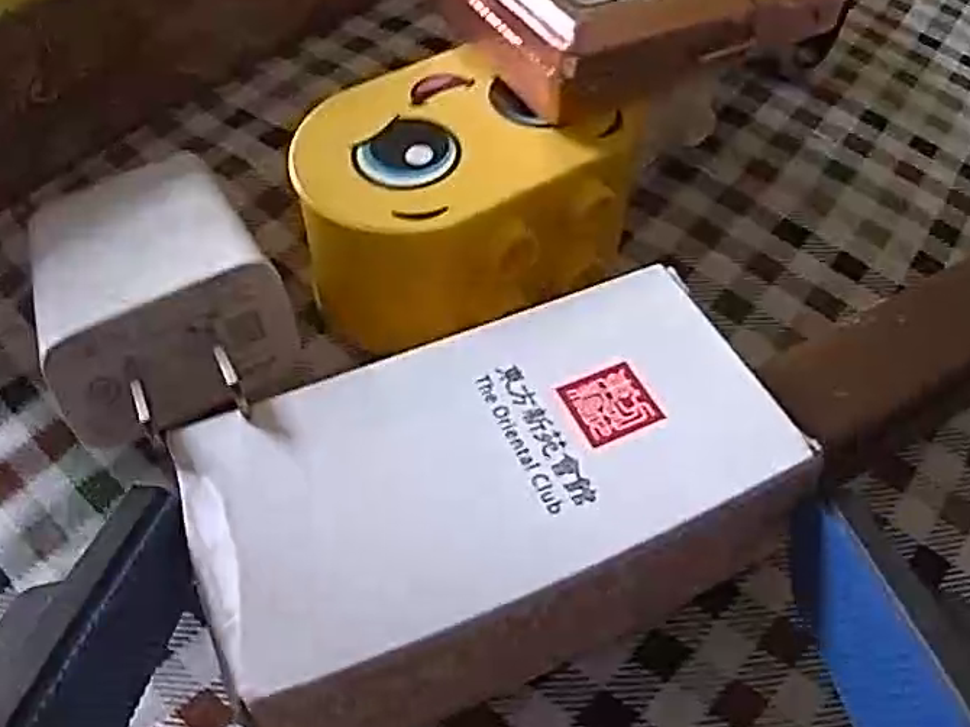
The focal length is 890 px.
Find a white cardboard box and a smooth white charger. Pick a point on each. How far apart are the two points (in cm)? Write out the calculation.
White cardboard box: pixel (494, 491), depth ≈ 10.3 cm
Smooth white charger: pixel (151, 297), depth ≈ 11.9 cm
Difference in the image plane ≈ 5.3 cm
Depth difference = 11.9 - 10.3 = 1.6 cm
Total distance = √(difference in the image plane² + depth difference²) = √(5.3² + 1.6²) = 5.5 cm
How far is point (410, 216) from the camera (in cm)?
13.0
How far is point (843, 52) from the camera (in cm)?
21.5
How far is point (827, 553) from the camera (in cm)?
10.0
